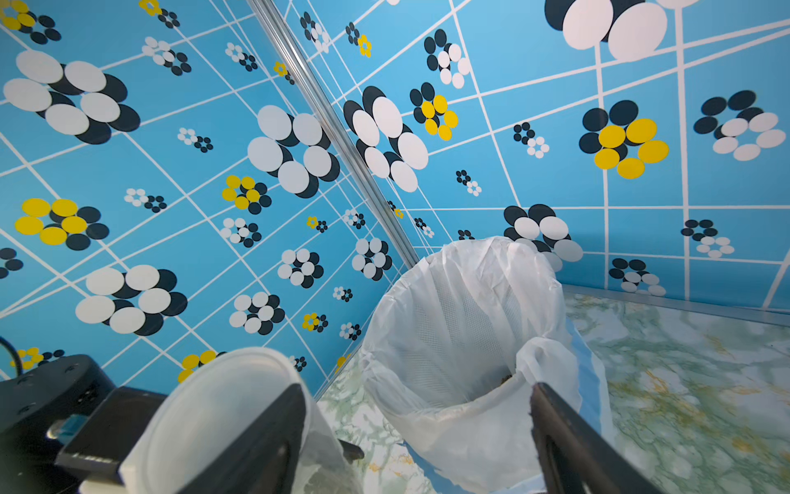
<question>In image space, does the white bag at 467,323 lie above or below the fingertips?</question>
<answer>Above.</answer>
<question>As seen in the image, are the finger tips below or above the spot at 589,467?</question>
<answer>Above.</answer>
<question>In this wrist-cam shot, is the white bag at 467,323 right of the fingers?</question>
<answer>Yes.</answer>
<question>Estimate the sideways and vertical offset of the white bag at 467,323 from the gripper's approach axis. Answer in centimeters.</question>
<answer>9.2 centimeters right / 22.9 centimeters down.</answer>
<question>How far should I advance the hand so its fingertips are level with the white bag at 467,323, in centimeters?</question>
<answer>Approx. 29.1 centimeters.</answer>
